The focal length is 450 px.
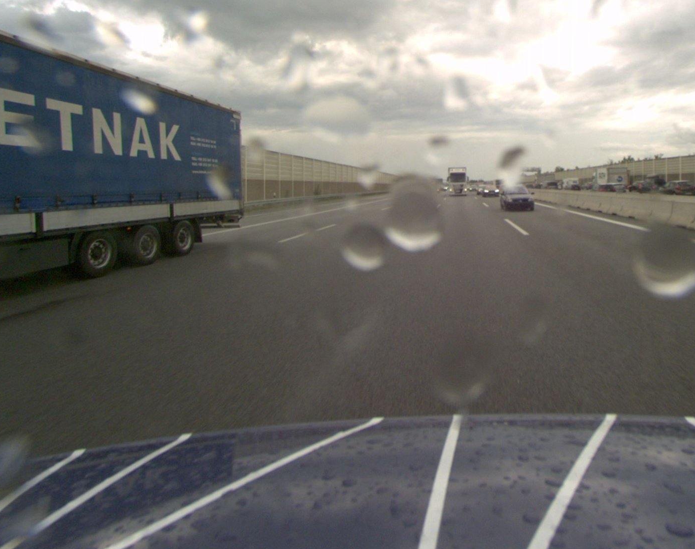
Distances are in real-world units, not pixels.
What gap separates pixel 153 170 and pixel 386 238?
649cm

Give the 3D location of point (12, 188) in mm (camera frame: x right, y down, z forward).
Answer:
(-4816, -1392, 8090)

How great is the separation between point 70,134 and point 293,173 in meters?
47.0

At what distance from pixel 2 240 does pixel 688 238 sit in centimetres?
1405

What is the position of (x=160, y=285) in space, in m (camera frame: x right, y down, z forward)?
(-3.19, 0.09, 9.46)

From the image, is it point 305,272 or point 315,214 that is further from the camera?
point 315,214

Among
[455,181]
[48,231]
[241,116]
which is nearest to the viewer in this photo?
[48,231]

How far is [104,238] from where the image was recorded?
32.9ft

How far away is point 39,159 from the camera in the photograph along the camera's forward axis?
846 cm

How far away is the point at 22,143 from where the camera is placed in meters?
8.20

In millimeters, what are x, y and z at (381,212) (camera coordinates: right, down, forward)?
(2237, -3749, 28009)

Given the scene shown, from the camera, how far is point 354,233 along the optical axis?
1661 centimetres

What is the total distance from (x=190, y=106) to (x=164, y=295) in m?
5.77

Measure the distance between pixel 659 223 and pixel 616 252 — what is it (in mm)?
5974

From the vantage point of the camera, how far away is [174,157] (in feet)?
38.5

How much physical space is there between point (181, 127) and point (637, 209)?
15.5 meters

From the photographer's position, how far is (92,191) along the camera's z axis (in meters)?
9.54

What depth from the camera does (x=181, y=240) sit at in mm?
12293

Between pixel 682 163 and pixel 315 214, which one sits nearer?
pixel 315 214

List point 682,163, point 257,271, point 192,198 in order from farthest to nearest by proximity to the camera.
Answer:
point 682,163 > point 192,198 > point 257,271

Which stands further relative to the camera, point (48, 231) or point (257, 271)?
point (257, 271)

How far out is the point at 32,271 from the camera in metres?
8.64

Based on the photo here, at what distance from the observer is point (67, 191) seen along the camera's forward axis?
9020mm
